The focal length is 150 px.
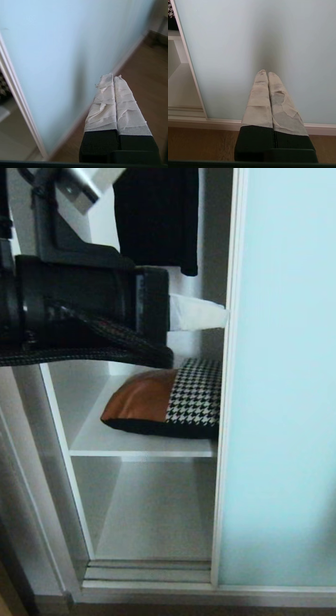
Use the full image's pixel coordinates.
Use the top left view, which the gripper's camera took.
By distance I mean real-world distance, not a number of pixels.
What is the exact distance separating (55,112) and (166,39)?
2.191 meters

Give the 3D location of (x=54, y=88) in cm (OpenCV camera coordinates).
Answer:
(-10.8, 1.9, 58.1)

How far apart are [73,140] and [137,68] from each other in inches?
45.63

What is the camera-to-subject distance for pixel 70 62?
1.981 feet

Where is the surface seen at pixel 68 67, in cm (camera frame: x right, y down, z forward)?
(-5.9, -6.4, 60.6)

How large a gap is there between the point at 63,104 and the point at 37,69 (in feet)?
1.015

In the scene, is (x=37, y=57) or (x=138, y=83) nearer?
(x=37, y=57)

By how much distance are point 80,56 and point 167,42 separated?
2047 millimetres

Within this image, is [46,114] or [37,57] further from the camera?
[46,114]

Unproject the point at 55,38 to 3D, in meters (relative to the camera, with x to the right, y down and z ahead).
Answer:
(-0.083, -0.135, 0.462)

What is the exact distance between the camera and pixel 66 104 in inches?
29.36

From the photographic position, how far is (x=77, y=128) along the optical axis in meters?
1.090

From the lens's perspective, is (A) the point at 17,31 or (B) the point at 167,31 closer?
(A) the point at 17,31

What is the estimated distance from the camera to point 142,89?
1541mm

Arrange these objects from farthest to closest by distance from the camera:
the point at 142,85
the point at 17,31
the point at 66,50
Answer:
the point at 142,85, the point at 66,50, the point at 17,31

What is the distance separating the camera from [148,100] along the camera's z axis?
4.744ft

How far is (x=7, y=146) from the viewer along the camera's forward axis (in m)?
0.963

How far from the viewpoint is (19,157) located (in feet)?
2.983

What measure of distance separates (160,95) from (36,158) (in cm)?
126.3

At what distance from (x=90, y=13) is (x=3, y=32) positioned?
1.162 feet

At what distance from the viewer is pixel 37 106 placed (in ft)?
1.725

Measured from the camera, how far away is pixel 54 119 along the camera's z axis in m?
0.702

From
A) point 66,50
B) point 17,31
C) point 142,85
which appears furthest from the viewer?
point 142,85
